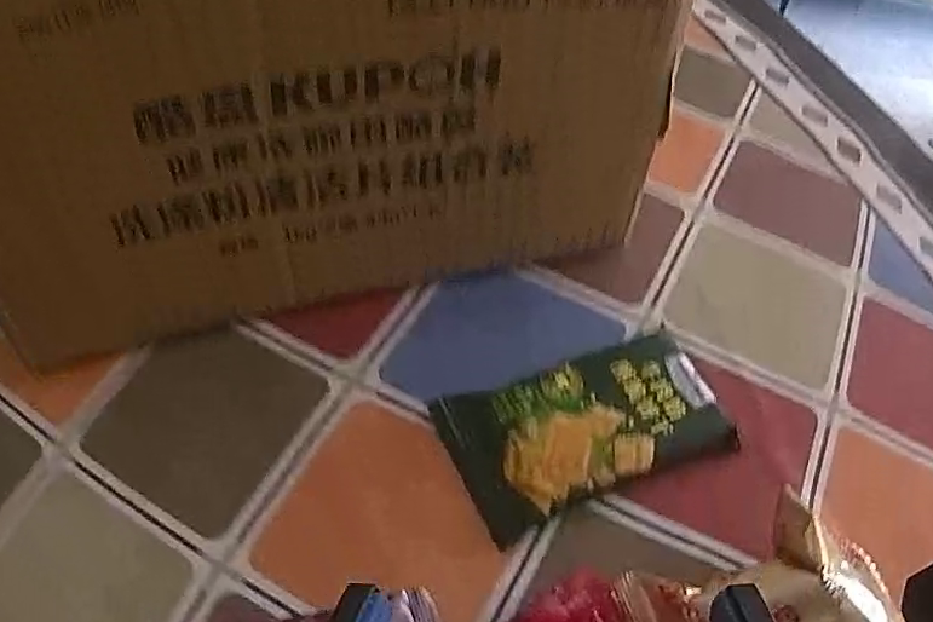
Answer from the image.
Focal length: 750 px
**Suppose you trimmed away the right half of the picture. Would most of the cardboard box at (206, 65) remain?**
Yes

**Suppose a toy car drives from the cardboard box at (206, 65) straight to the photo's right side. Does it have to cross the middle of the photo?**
Yes

